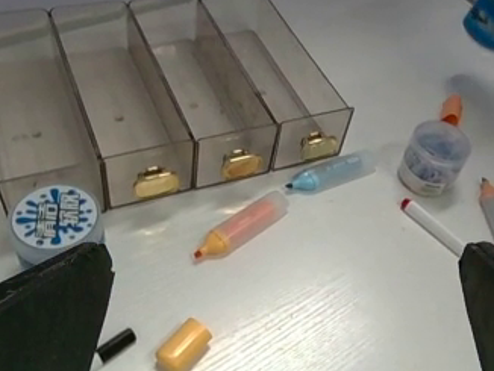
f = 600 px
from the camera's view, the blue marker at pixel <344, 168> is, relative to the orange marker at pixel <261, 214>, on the right.
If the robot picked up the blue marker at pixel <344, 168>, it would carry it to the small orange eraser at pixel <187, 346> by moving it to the left in the frame.
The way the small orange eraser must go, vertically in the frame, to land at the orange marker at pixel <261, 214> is up.
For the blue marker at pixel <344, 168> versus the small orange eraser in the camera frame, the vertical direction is up.
